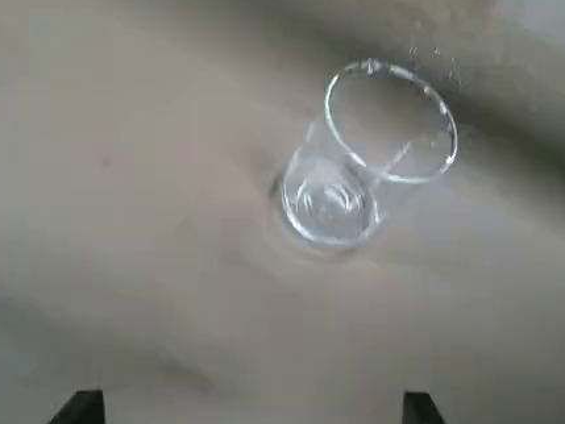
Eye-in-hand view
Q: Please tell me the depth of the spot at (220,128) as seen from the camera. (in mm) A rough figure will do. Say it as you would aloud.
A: four hundred thirty-two millimetres
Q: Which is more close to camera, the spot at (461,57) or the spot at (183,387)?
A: the spot at (183,387)
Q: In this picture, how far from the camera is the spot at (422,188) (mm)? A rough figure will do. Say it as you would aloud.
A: four hundred sixty-eight millimetres
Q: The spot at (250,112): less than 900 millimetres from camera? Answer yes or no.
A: yes
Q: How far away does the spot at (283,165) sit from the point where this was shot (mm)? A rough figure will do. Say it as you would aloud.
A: four hundred thirty-four millimetres
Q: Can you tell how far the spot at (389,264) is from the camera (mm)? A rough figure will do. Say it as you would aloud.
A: four hundred twenty-two millimetres
